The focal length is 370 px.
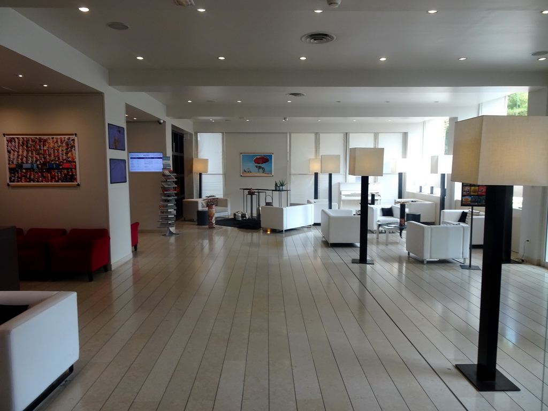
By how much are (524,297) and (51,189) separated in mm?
7297

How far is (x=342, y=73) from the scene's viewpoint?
247 inches

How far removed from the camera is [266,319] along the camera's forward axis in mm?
4242

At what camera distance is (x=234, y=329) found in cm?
398

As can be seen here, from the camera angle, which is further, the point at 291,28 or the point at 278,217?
the point at 278,217

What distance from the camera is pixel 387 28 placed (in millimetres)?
4352

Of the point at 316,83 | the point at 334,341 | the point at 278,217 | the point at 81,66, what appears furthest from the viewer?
the point at 278,217

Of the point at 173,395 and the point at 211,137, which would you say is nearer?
the point at 173,395

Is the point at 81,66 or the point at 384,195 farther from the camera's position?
the point at 384,195

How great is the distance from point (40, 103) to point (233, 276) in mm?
4150

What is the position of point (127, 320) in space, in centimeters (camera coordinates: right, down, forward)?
(-166, 131, 423)

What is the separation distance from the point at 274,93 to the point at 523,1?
5.62 m

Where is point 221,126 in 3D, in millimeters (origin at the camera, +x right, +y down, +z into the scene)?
(-1826, -2763, 13062)

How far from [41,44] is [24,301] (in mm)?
2993

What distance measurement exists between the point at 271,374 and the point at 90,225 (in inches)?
176

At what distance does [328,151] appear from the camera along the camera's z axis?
13.4 metres

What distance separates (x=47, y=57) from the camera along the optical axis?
4438mm

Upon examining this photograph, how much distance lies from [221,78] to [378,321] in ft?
14.7

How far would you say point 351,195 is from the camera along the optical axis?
13.1 meters

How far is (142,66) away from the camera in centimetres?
598

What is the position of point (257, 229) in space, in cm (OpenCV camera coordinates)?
(-48, 68, 1073)

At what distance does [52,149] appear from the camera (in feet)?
19.7

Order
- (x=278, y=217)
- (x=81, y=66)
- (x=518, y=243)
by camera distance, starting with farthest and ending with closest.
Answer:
(x=278, y=217) → (x=518, y=243) → (x=81, y=66)
